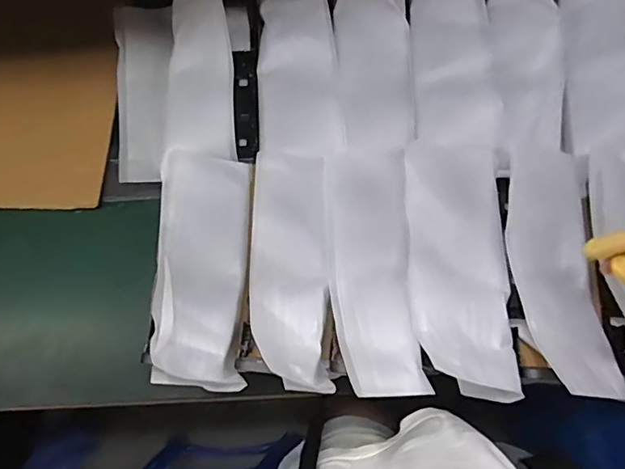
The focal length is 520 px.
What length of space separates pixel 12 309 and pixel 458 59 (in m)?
0.65

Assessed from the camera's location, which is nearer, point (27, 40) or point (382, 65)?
point (382, 65)

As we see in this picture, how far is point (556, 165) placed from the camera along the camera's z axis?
56.2cm

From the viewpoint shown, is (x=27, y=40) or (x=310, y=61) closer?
(x=310, y=61)

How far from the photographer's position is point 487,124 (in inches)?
22.41

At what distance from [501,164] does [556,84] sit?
0.11m

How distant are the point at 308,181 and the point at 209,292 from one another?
157 millimetres

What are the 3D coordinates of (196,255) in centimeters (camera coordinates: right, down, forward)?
(-12.1, 2.2, 53.2)

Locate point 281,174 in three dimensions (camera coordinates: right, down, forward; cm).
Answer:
(-3.3, -6.5, 55.9)

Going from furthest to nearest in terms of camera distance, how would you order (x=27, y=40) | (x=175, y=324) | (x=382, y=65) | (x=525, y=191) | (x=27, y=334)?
(x=27, y=40) > (x=27, y=334) > (x=382, y=65) > (x=525, y=191) > (x=175, y=324)

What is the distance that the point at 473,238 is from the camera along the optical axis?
541 mm

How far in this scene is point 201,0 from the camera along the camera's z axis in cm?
59.9

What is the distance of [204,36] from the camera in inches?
23.60

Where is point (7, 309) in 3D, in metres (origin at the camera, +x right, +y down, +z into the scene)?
(-0.414, 0.102, 0.679)

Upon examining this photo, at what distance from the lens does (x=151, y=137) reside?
66.6 cm

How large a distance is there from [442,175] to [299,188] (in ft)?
0.49

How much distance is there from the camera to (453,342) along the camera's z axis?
18.83 inches

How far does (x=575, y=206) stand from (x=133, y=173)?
510mm

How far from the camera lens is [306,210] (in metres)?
0.55

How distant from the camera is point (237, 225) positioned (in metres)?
0.56

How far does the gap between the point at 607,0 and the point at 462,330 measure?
0.39m

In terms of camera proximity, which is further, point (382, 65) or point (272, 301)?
point (382, 65)

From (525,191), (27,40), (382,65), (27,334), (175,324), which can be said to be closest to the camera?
(175,324)
